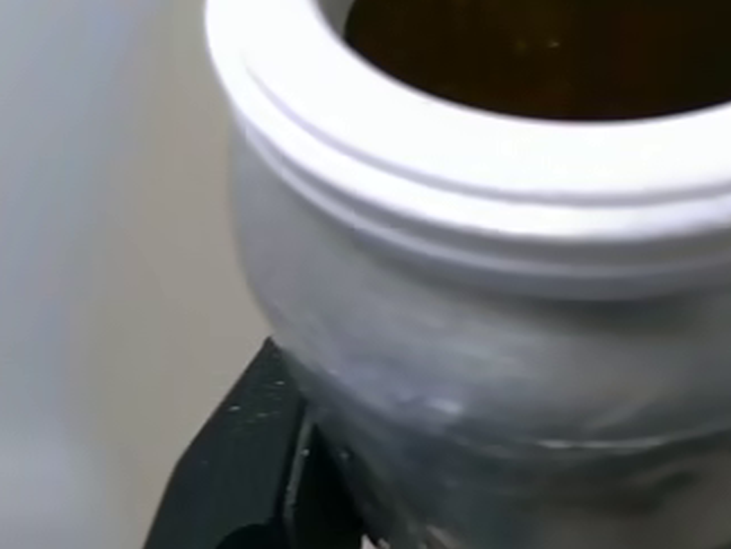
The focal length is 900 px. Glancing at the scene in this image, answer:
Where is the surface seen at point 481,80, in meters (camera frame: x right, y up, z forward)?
(0.012, 0.020, 0.089)

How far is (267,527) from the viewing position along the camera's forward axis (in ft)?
0.258

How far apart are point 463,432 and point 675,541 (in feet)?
0.080

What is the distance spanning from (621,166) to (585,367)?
1.5cm

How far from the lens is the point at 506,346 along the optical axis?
5.9 cm

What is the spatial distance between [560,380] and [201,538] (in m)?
0.036

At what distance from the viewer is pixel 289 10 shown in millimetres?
64

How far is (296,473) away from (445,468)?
0.019 metres

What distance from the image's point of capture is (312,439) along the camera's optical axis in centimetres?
8.8

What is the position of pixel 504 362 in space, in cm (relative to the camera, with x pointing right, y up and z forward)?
(0.9, -0.6, 6.0)

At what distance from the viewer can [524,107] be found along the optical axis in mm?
91

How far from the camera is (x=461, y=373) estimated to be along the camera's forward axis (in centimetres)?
6.2

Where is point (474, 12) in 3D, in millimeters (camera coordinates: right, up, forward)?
(11, 25, 85)

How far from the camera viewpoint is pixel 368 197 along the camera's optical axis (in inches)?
2.20

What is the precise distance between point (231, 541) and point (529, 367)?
0.033 meters

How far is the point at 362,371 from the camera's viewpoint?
6.7 cm

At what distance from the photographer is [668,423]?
60 mm
